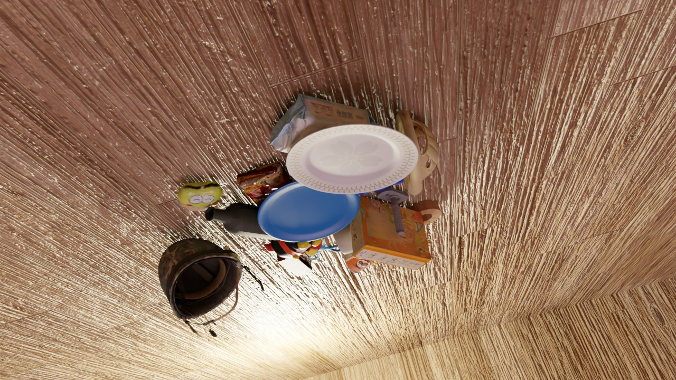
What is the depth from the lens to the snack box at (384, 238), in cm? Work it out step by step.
Edges: (350, 225), (427, 241)
Physical span parallel to the image plane ≈ 20.0 cm
Apparent span = √((427 − 350)² + (241 − 225)²) = 79 px
Focal length ≈ 480 px
Distance from the camera = focal length × physical span / apparent span = 480 × 20.0 / 79 = 121.5 cm
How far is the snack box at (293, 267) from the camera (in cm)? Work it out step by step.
Edges: (278, 263), (311, 264)
Physical span parallel to the image plane ≈ 9.4 cm
Apparent span = √((311 − 278)² + (264 − 263)²) = 33 px
Distance from the camera = focal length × physical span / apparent span = 480 × 9.4 / 33 = 136.7 cm
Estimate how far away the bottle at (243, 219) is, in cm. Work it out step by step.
Edges: (205, 211), (273, 238)
Physical span parallel to the image plane ≈ 16.5 cm
Apparent span = √((273 − 205)² + (238 − 211)²) = 73 px
Distance from the camera = focal length × physical span / apparent span = 480 × 16.5 / 73 = 108.5 cm
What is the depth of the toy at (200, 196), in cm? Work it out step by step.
Edges: (177, 197), (222, 195)
Physical span parallel to the image plane ≈ 9.4 cm
Apparent span = √((222 − 177)² + (197 − 195)²) = 45 px
Distance from the camera = focal length × physical span / apparent span = 480 × 9.4 / 45 = 100.3 cm
